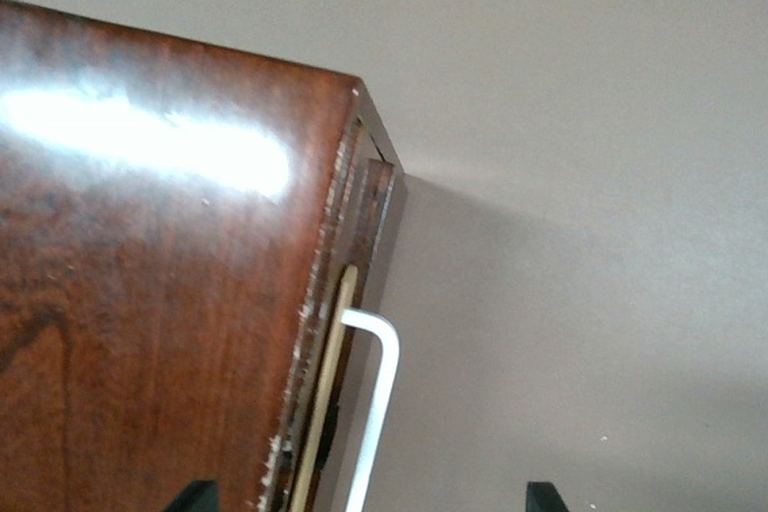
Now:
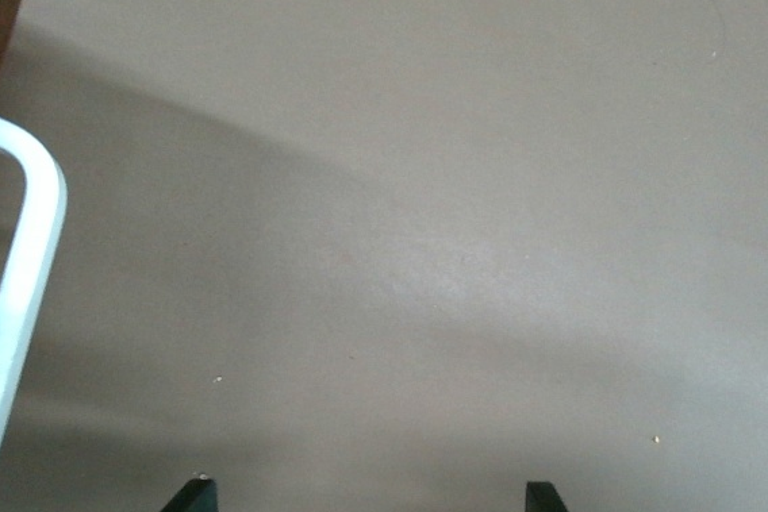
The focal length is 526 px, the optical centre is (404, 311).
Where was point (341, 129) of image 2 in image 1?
[704, 244]
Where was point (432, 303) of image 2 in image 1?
out of view
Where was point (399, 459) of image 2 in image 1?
[746, 509]
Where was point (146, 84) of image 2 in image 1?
[557, 230]
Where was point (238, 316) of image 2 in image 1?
[620, 394]
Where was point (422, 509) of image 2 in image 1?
out of view
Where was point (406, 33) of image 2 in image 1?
[765, 153]
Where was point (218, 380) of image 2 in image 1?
[605, 439]
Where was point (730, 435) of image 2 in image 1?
out of view
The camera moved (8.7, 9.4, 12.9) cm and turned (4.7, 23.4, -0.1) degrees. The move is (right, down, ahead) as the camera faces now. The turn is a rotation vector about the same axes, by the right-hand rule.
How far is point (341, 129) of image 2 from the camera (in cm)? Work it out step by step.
Match in image 1: (704, 244)
Lens distortion: small
Corrected for the turn = (704, 244) rotated by (-4.7, -23.4, 0.1) degrees = (461, 294)
Disparity in y = 294 - 129 = 165 px
Pixels from centre = 294 - 311 = -17 px
Depth = (focal length × move down - pixels from centre × move ahead) / disparity = (526 × 9.4 - (-17) × 12.9) / 165 = (4944.4 - (-219.3)) / 165 = 5163.7 / 165 = 31.3 cm
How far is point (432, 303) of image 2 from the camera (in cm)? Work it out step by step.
Match in image 1: out of view, so can't triangulate
Depth by eye ≈ 33.1 cm
